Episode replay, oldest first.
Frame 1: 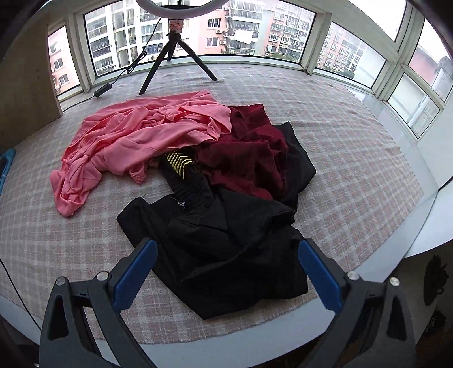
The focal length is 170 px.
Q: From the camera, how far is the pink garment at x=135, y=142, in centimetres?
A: ~24.9 cm
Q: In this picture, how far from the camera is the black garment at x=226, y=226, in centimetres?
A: ~17.8 cm
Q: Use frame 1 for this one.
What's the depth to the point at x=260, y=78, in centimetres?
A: ~47.9 cm
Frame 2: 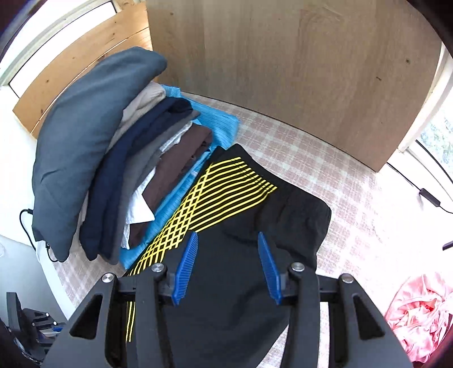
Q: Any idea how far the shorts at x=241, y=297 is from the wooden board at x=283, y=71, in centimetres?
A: ~33.3 cm
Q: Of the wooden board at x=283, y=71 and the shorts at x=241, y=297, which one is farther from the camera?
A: the wooden board
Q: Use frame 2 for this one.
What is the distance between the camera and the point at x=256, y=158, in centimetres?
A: ~26.3 cm
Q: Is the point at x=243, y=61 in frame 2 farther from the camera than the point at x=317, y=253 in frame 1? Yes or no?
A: yes
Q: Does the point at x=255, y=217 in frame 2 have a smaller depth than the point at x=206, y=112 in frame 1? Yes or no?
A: yes
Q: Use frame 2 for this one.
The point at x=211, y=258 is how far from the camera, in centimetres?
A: ~20.2 cm
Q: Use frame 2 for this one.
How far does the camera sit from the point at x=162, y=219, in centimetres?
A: ~22.6 cm
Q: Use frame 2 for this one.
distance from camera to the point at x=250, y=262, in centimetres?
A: ~19.4 cm
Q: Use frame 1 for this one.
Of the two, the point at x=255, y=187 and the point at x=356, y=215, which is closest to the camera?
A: the point at x=255, y=187
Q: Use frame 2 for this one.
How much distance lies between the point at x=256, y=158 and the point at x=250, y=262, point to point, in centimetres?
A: ~15.2 cm
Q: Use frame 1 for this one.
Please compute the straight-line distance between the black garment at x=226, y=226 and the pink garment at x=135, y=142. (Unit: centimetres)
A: ~20.2 cm
